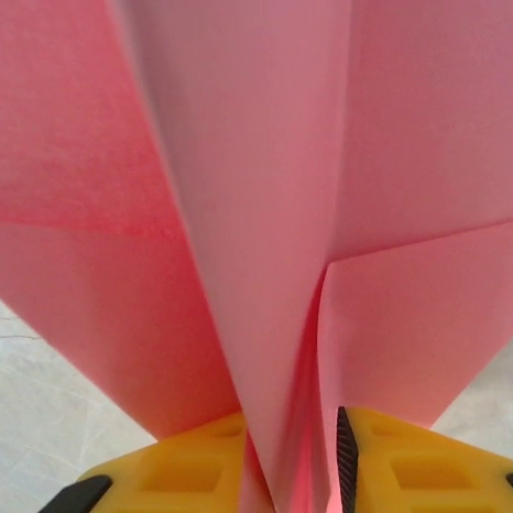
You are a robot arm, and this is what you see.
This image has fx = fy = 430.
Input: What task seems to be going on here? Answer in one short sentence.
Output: A gripper seems to be holding or folding a piece of pink paper.
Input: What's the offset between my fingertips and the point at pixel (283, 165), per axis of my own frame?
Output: left: 0.4 cm, then up: 5.6 cm, then forward: 0.2 cm
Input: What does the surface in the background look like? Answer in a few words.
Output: A pale, whitish-grey surface with faint lines
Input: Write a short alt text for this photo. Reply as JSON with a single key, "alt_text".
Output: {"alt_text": "Close-up of a folded pink sheet between two yellow gripper fingers, with a pale surface behind it."}
